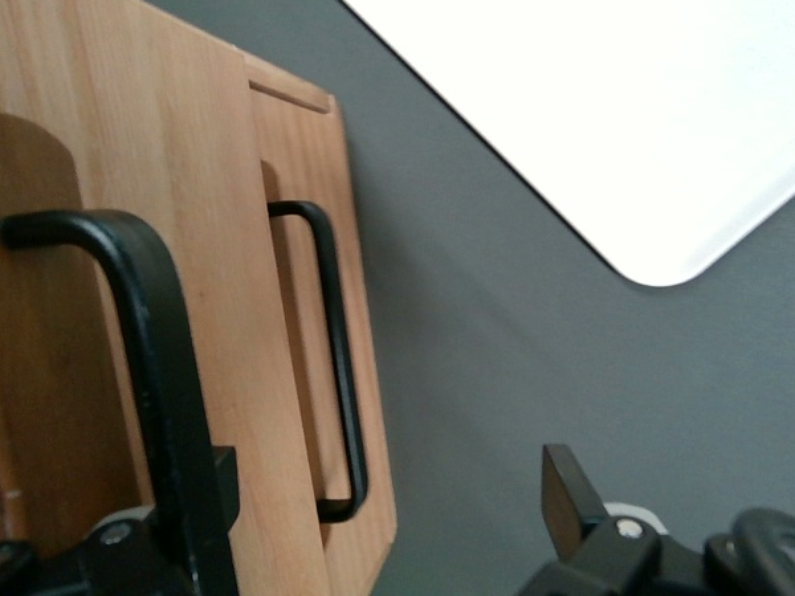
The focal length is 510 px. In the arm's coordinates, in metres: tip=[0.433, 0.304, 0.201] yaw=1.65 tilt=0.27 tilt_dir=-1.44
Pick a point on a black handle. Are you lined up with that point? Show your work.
Black handle: pixel (127, 248)
Spot straight below the gripper: (487, 309)
Gap right in the picture ≈ -0.038 m
Gap up in the picture ≈ 0.067 m
Picture right, in the arm's axes = (cos(yaw), sin(yaw)) = (cos(1.65), sin(1.65)) = (-0.079, 0.997)
Picture up, in the arm's axes = (-sin(yaw), cos(yaw)) = (-0.997, -0.079)
Move = gap right × picture right + gap up × picture up = -0.038 × (-0.079, 0.997) + 0.067 × (-0.997, -0.079) = (-0.064, -0.043) m
New position = tip + move = (0.433, 0.304) + (-0.064, -0.043) = (0.369, 0.261) m
Distance to move = √((-0.064)² + (-0.043)²) = 0.077 m
Lined up (within 0.02 m)? 0.077 ≥ 0.02, so no
